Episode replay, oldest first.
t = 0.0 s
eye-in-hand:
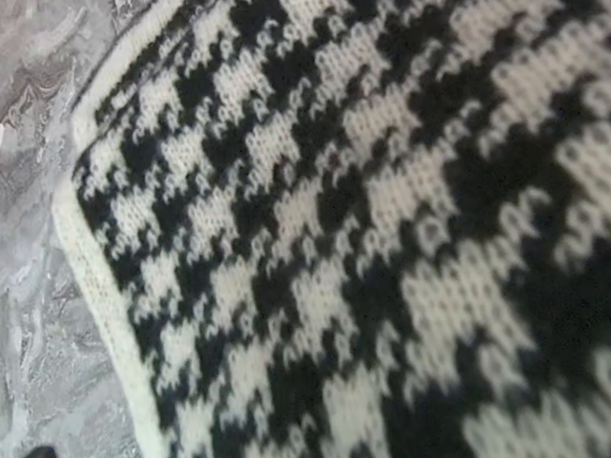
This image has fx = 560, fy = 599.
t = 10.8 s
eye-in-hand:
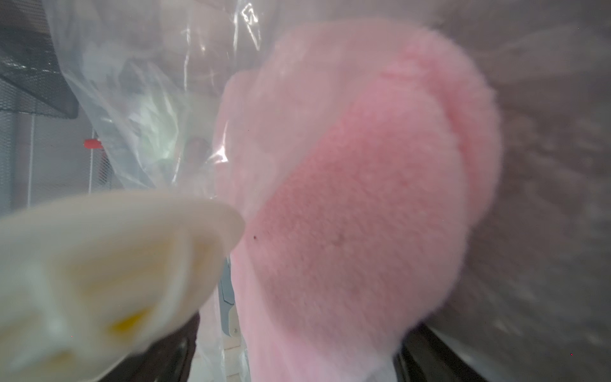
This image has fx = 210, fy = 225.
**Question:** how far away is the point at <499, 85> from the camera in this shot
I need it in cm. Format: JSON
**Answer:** {"estimate_cm": 6.1}

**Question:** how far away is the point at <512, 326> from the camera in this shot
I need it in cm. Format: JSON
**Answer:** {"estimate_cm": 6.1}

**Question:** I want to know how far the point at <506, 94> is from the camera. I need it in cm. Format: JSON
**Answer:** {"estimate_cm": 6.0}

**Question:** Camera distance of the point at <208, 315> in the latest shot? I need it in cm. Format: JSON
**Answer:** {"estimate_cm": 26.9}

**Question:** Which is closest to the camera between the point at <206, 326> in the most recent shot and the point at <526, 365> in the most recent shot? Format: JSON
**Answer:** {"estimate": "point at <526, 365> in the most recent shot"}

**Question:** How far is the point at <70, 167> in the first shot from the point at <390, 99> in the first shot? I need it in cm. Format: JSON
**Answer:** {"estimate_cm": 17.1}

